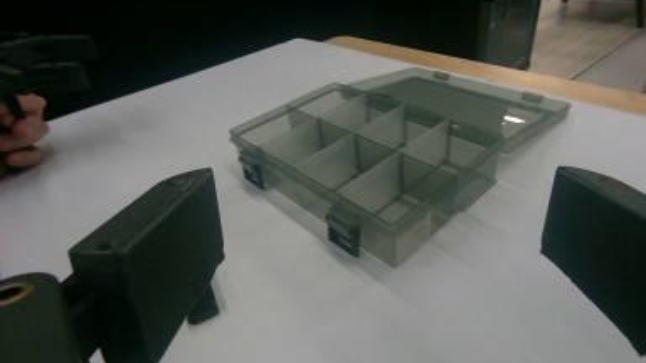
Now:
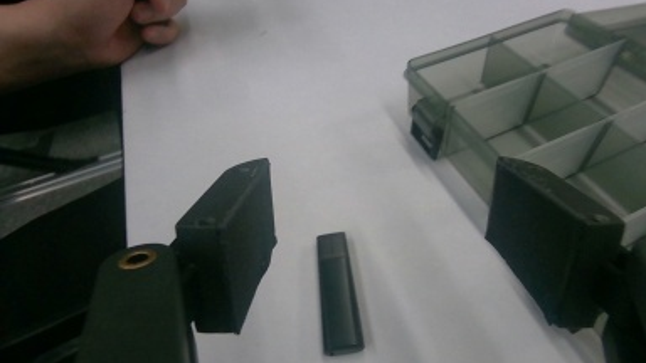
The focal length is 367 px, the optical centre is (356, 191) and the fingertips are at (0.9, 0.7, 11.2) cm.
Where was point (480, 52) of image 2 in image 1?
[283, 117]
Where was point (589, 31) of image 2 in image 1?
[355, 93]
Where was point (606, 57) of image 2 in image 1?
[361, 104]
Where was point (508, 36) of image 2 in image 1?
[300, 104]
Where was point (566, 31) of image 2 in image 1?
[341, 95]
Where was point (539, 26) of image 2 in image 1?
[320, 94]
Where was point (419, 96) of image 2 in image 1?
[241, 149]
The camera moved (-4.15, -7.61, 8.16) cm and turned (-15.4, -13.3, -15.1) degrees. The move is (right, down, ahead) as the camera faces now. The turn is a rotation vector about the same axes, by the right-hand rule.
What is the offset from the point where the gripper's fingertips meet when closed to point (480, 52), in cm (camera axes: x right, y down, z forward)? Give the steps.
In image 1: (283, 117)
Lens distortion: small
With the camera's turn undone = (283, 117) rotated by (15.4, 13.3, 15.1) degrees = (403, 1)
Disparity in x = 403 - 480 = -77 px
Pixels from centre = 403 - 356 = 47 px
Depth = (focal length * move right - pixels from centre * move ahead) / disparity = (367 * (-4.15) - 47 * 8.16) / (-77) = (-1523.05 - 383.52) / (-77) = -1906.57 / (-77) = 24.8 cm
Right of the camera = (x - centre x) * depth / focal length = (480 - 356) * 24.8 / 367 = 8.4 cm
Down from the camera = (y - centre y) * depth / focal length = (52 - 191) * 24.8 / 367 = -9.4 cm
Offset = (right, down, depth) - fingertips = (8.4, -9.4, 24.8) - (0.9, 0.7, 11.2) = (7.5, -10.1, 13.6) cm
Between the fingers? no
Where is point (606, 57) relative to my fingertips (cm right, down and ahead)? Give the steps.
In image 1: (361, 104)
Lens distortion: small
With the camera's turn undone = (361, 104) rotated by (15.4, 13.3, 15.1) degrees = (494, 2)
Disparity in x = 494 - 606 = -112 px
Pixels from centre = 494 - 356 = 138 px
Depth = (focal length * move right - pixels from centre * move ahead) / disparity = (367 * (-4.15) - 138 * 8.16) / (-112) = (-1523.05 - 1126.08) / (-112) = -2649.13 / (-112) = 23.7 cm
Right of the camera ≈ 16.4 cm
Down from the camera ≈ -8.7 cm
Offset = (right, down, depth) - fingertips = (16.4, -8.7, 23.7) - (0.9, 0.7, 11.2) = (15.5, -9.4, 12.5) cm
Between the fingers? no
